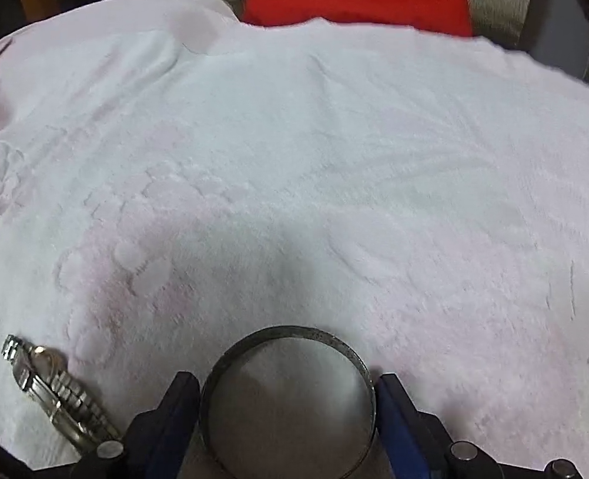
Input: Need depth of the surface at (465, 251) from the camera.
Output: Close to 15.4 centimetres.
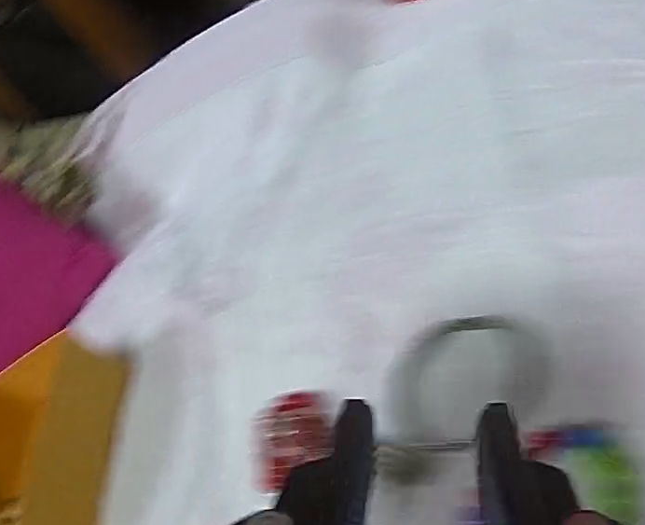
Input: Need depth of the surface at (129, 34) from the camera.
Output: Close to 91.3 centimetres.
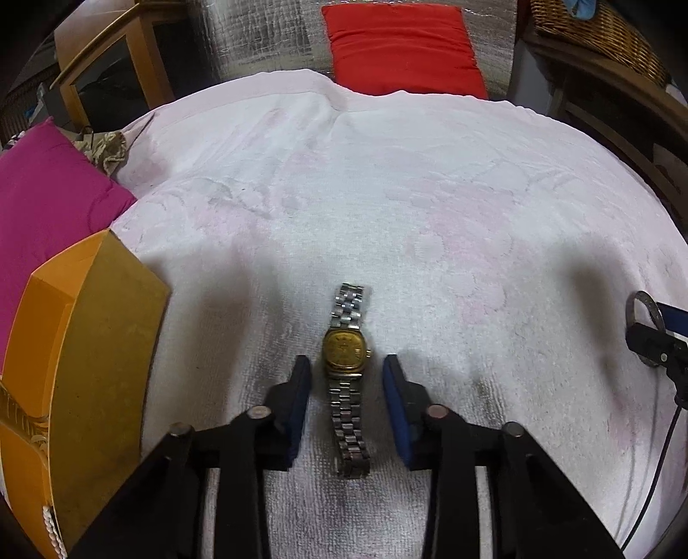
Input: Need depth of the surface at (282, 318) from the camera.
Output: Close to 13.5 centimetres.
